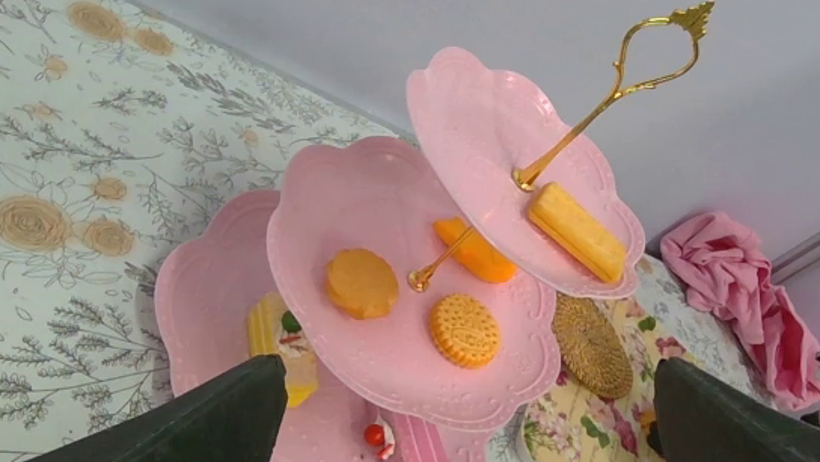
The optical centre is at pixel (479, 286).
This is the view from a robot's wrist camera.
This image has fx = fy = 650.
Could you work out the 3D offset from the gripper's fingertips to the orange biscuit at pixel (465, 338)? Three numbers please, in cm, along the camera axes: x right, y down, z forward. (-0.6, 1.2, 23.1)
